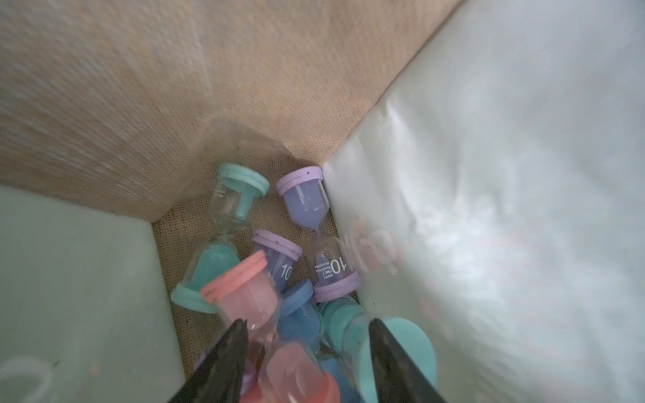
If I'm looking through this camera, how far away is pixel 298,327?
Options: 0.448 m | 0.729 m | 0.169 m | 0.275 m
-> 0.169 m
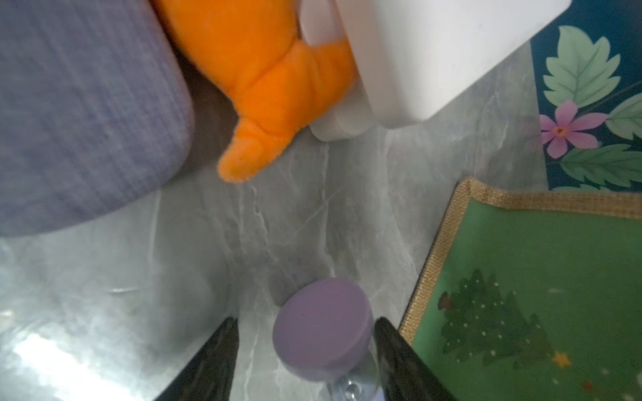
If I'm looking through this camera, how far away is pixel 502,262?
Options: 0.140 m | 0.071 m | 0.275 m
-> 0.140 m
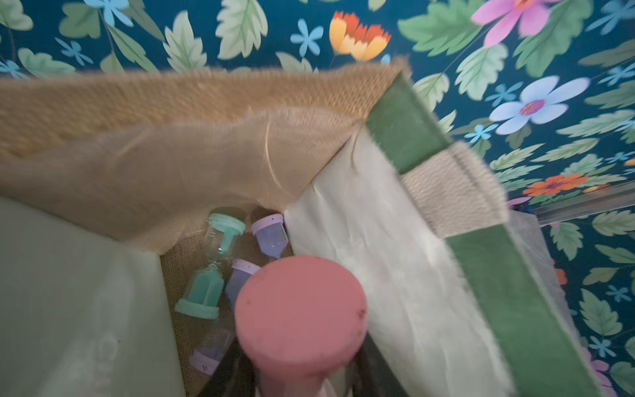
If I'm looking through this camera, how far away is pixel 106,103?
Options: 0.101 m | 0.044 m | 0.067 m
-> 0.067 m
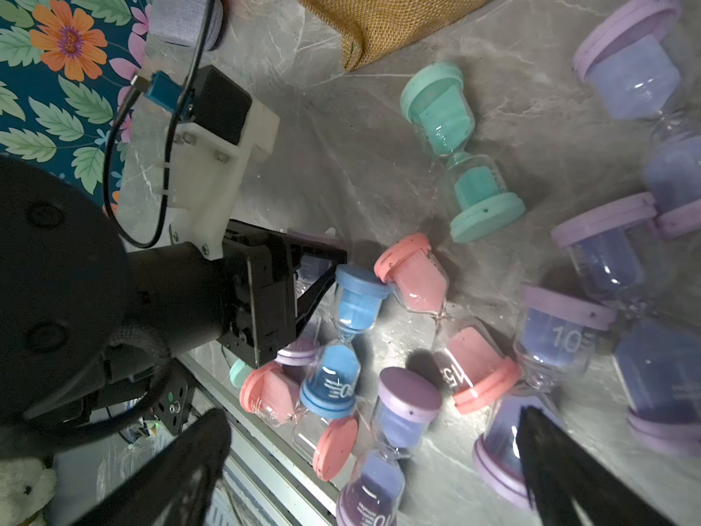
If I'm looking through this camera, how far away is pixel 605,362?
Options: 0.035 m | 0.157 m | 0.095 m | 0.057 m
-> 0.157 m
